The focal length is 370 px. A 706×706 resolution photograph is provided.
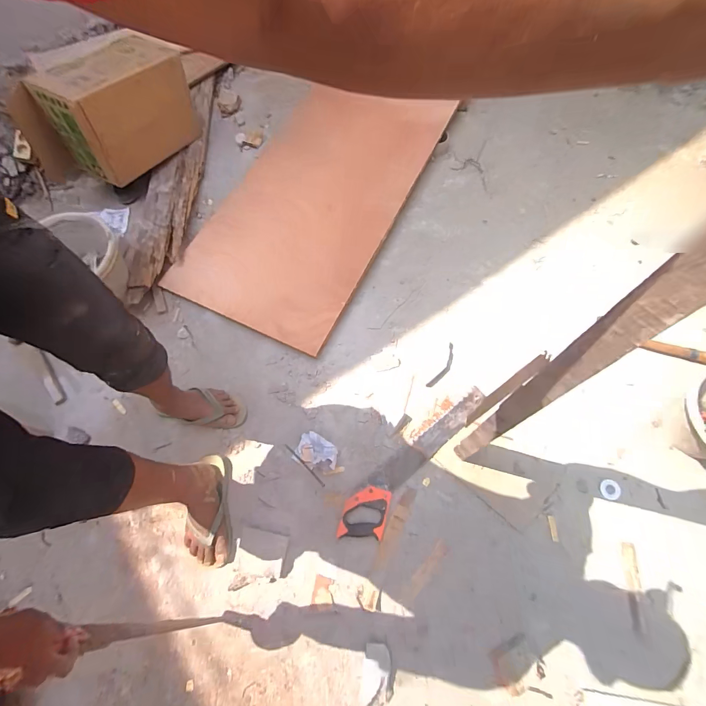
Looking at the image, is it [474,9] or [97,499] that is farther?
[97,499]

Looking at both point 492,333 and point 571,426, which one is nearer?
point 571,426

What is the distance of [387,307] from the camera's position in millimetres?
1251

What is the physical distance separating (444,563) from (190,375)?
901 millimetres

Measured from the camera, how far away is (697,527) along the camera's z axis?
95.9 centimetres

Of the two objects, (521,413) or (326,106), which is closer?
(521,413)

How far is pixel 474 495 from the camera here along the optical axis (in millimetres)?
1016

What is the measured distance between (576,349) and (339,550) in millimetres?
815

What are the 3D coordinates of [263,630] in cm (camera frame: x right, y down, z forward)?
(-21.9, 67.9, 90.8)

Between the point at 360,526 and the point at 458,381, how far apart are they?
0.50 meters

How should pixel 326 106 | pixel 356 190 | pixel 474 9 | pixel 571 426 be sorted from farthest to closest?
pixel 326 106, pixel 356 190, pixel 571 426, pixel 474 9

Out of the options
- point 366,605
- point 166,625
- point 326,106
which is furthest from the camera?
point 326,106

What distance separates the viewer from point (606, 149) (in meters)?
1.48

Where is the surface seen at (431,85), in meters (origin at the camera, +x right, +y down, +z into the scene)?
(0.042, -0.141, 0.197)

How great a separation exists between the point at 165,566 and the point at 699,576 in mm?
1338

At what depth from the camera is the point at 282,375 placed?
3.791 feet

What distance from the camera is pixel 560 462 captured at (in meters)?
1.04

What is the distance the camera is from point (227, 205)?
1.44 metres

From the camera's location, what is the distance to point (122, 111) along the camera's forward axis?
1.33 metres

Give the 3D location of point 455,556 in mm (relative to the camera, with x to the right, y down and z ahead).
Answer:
(262, 520, 949)

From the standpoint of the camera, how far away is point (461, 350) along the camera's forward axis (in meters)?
1.18

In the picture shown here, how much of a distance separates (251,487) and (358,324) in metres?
0.59

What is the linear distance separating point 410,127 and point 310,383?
1157 millimetres
